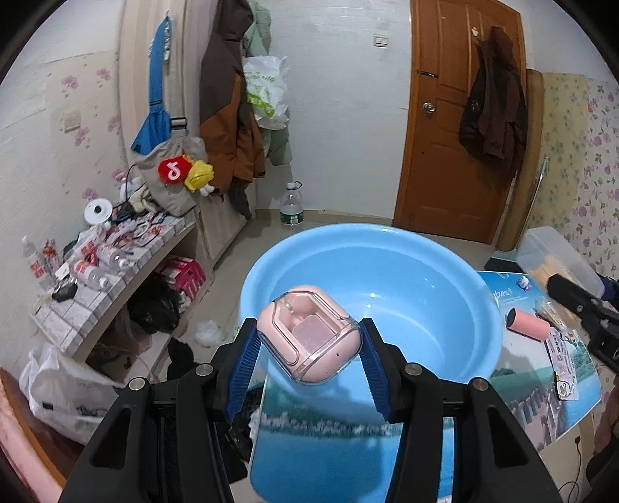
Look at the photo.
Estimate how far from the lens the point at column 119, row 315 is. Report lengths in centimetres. 65
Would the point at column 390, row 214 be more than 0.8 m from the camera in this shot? yes
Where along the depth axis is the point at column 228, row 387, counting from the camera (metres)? 0.07
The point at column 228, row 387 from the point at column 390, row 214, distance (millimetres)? 1691
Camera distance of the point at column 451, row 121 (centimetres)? 111
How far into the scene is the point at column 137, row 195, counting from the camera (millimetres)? 782
